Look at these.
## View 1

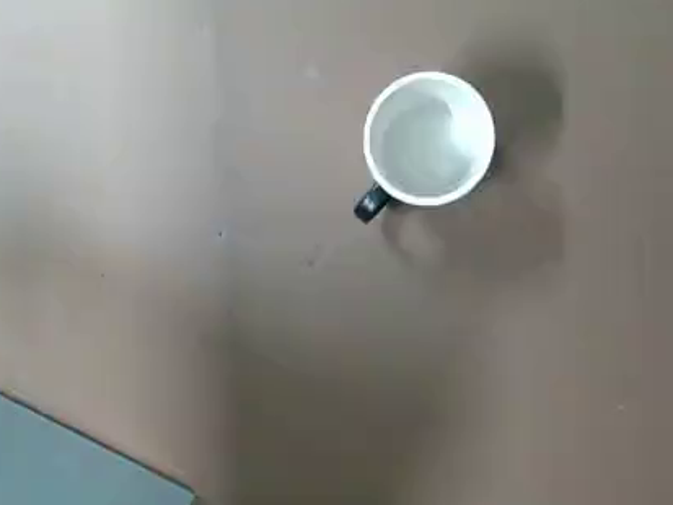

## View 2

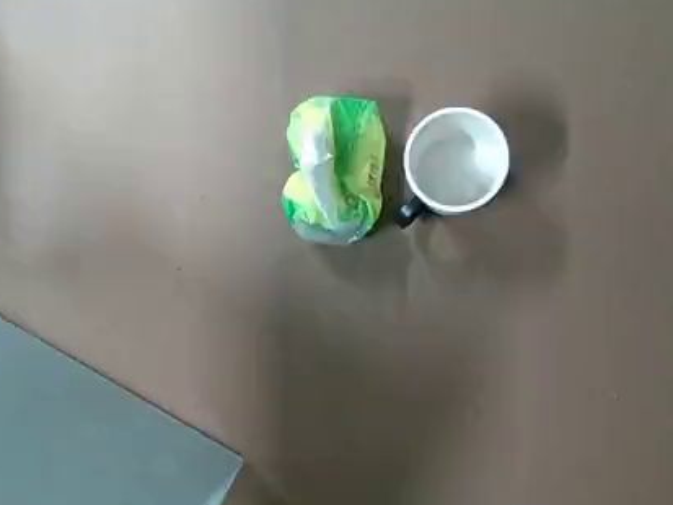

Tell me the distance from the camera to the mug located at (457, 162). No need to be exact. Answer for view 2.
Roughly 658 millimetres from the viewpoint.
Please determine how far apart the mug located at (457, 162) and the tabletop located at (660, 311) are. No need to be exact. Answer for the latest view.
Close to 261 millimetres.
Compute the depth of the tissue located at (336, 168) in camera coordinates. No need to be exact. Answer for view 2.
The tissue located at (336, 168) sits about 618 millimetres away.
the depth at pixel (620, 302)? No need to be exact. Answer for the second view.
That's 636 millimetres.
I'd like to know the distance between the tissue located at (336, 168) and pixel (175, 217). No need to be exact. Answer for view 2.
Roughly 196 millimetres in a straight line.
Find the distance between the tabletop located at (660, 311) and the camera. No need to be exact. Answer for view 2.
The depth is 630 millimetres.
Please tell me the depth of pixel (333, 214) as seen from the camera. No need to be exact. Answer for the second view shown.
Estimated at 597 millimetres.
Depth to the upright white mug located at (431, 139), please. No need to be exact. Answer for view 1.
About 543 millimetres from the camera.
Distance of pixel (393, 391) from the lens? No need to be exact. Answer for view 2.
Estimated at 661 millimetres.
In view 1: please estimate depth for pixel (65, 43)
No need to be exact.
The camera is 570 millimetres from pixel (65, 43).
